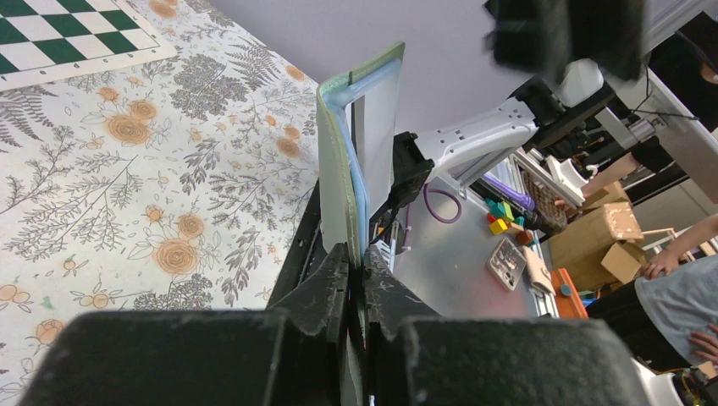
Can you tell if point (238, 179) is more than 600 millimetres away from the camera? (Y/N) N
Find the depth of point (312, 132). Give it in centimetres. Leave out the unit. 63.6
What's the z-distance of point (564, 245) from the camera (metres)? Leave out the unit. 3.098
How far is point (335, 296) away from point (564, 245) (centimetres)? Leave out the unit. 349.4
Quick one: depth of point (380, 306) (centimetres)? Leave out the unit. 8.2
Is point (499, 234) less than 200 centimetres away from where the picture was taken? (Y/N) Y
